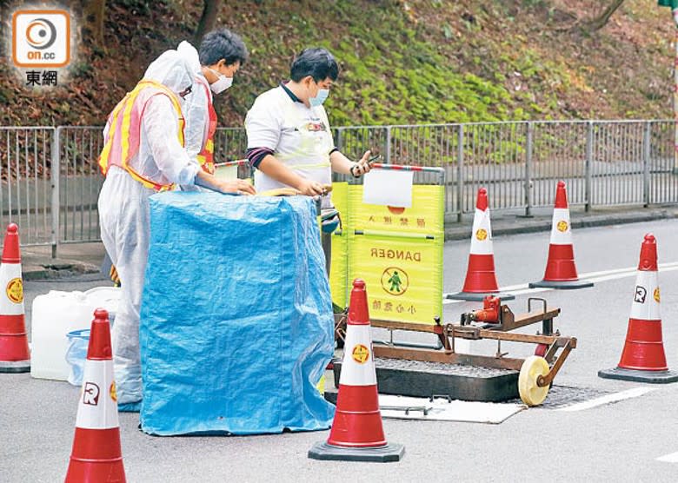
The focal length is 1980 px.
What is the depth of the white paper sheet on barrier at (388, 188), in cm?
1326.9
